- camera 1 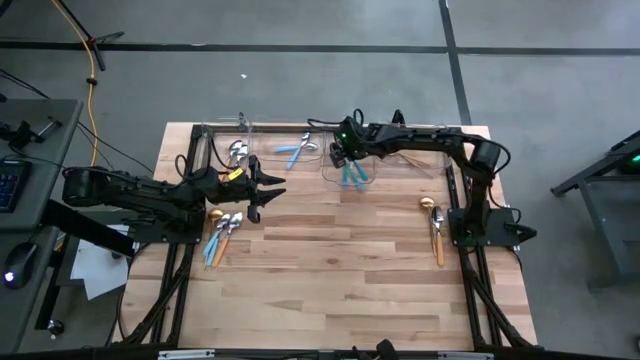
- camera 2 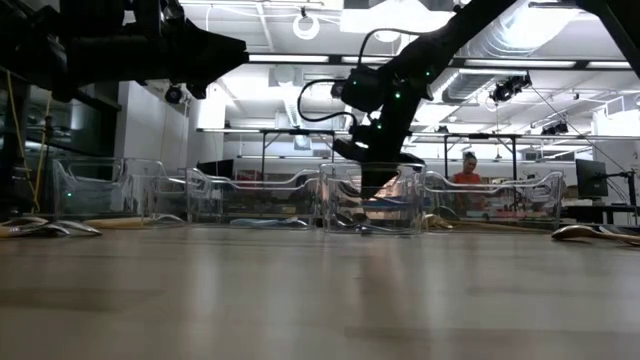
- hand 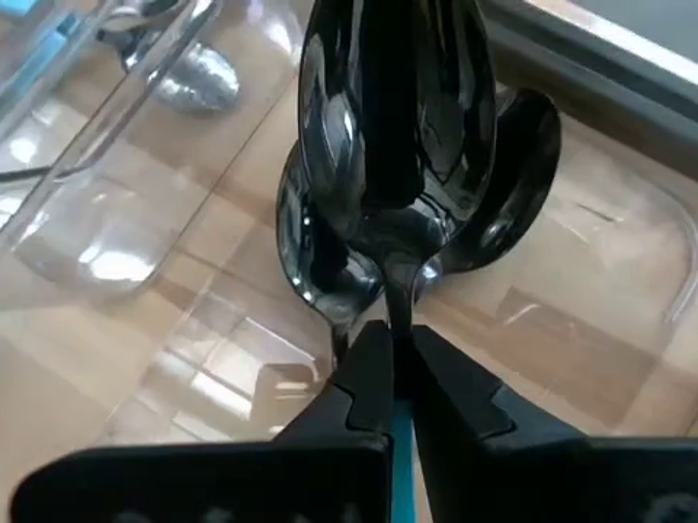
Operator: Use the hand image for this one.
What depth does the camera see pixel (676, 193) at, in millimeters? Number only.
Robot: 167
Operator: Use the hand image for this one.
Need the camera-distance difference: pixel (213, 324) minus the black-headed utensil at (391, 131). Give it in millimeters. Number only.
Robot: 77
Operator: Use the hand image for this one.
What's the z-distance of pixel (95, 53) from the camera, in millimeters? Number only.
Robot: 193
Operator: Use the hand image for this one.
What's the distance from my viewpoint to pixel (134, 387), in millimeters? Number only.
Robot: 172
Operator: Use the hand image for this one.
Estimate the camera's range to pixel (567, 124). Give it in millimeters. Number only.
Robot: 174
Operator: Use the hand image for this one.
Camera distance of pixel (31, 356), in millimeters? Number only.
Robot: 177
